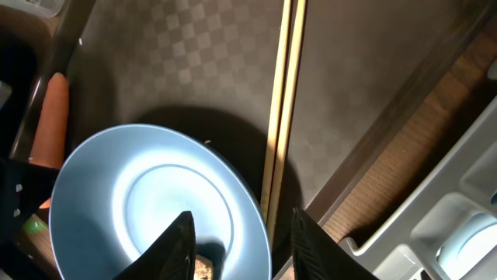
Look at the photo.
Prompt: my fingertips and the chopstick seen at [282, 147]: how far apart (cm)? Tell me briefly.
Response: It's 12.1 centimetres.

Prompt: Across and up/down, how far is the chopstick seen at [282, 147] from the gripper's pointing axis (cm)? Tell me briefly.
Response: The gripper should go 2.9 centimetres right and 2.2 centimetres down.

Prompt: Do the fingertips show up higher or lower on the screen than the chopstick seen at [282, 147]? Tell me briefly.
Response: The fingertips are lower in the image.

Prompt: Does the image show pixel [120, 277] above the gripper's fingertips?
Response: No.

